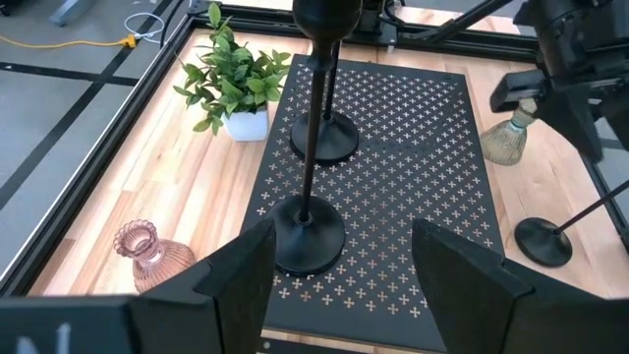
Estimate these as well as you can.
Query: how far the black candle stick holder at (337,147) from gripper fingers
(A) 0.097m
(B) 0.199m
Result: B
